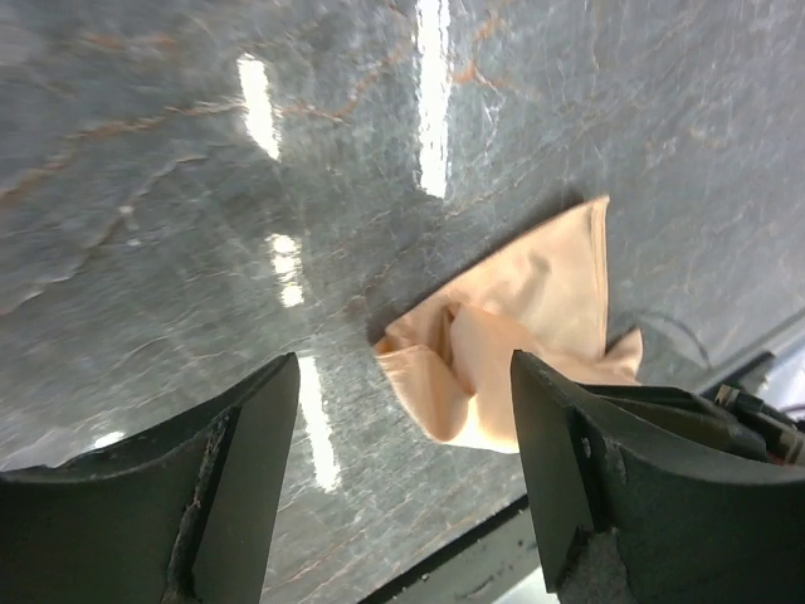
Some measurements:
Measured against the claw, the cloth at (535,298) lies right.
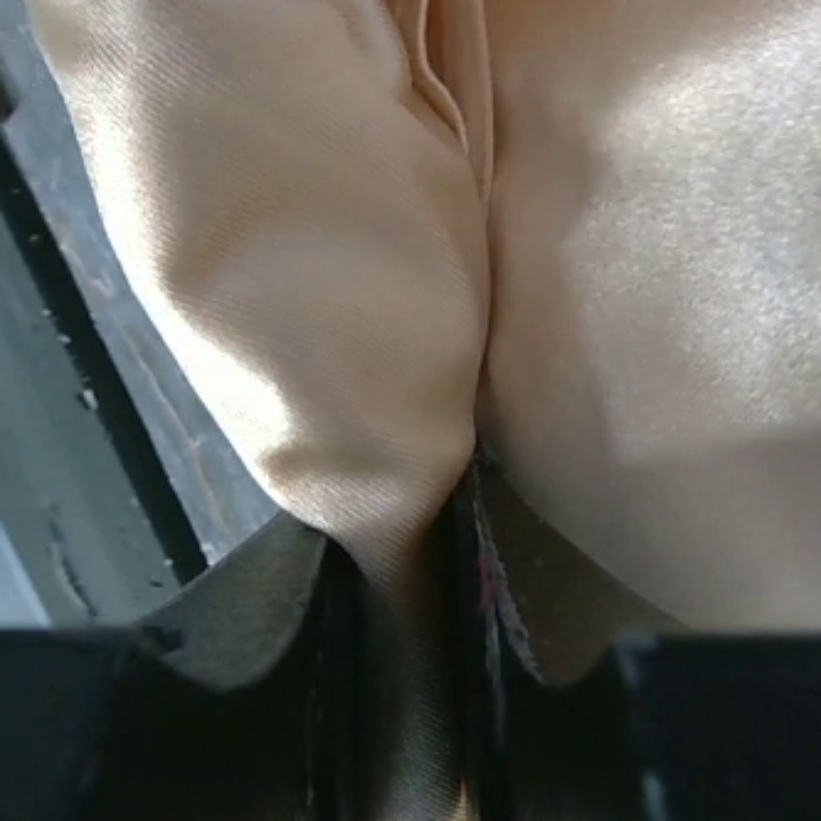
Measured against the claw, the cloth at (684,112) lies right.
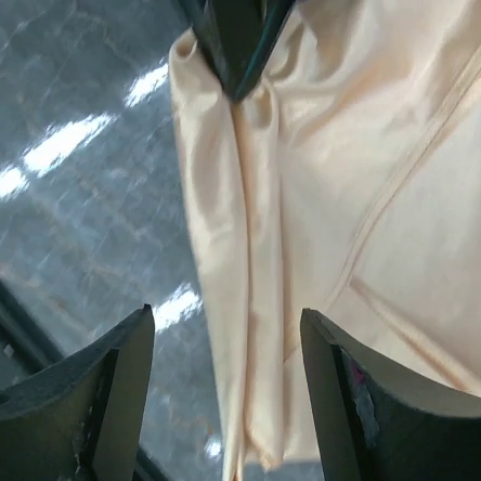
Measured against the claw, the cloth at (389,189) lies right.
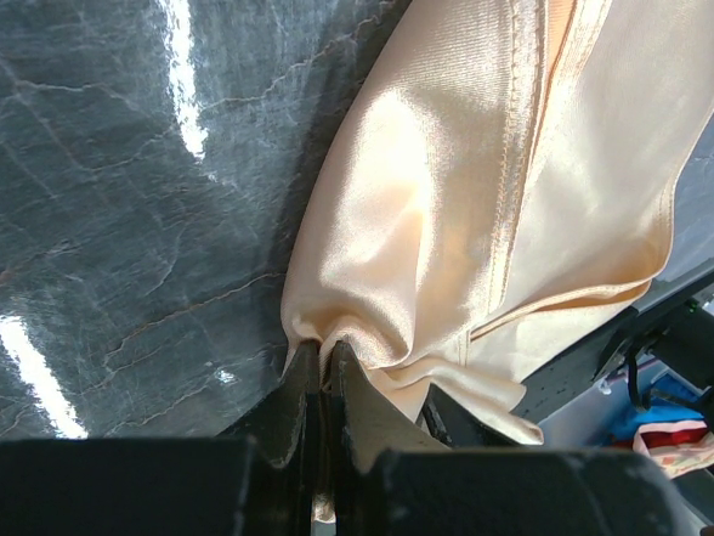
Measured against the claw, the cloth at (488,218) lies right.
